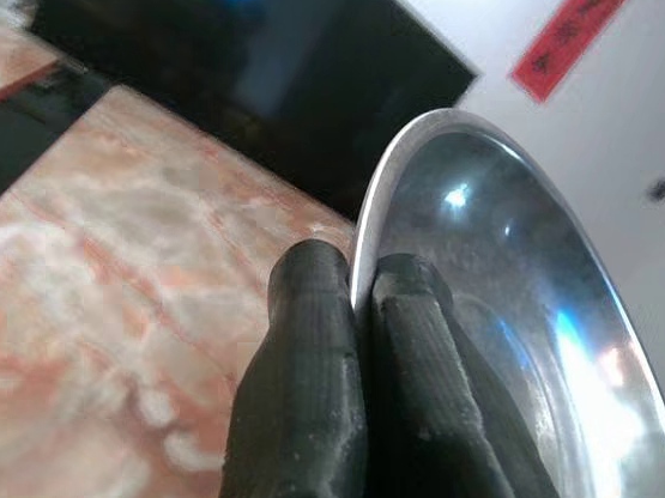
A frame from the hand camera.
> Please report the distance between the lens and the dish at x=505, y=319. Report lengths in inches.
About 7.7 inches.
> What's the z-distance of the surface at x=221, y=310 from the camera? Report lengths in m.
About 0.416 meters.
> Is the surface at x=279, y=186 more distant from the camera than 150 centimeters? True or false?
False.
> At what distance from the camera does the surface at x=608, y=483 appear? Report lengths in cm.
About 18.5 centimeters.
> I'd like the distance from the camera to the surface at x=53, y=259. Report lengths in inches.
About 12.9 inches.
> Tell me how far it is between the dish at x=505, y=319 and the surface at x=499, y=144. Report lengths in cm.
About 7.0 centimeters.
